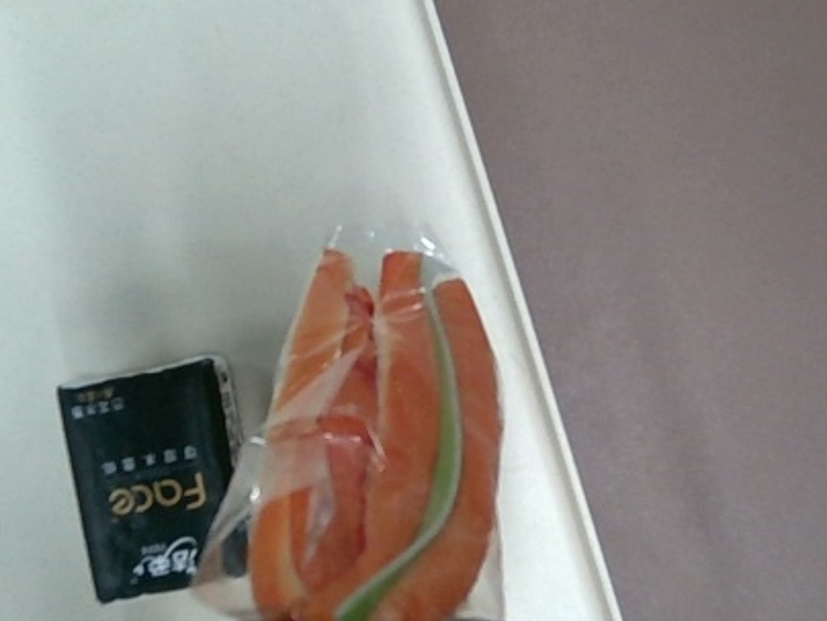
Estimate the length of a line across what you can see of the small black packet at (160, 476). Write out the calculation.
Physical size ≈ 7.1 cm
Endpoints: (141, 373), (182, 588)
Size in the image = √((182 − 141)² + (588 − 373)²) = 219 px
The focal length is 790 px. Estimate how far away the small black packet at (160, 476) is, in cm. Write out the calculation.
Depth = focal length × physical size / size in the image = 790 × 7.1 / 219 = 25.6 cm
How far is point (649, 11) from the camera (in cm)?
28.6
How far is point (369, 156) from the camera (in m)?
0.286
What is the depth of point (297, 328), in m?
0.155
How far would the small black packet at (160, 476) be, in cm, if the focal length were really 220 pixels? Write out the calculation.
Depth = focal length × physical size / size in the image = 220 × 7.1 / 219 = 7.1 cm
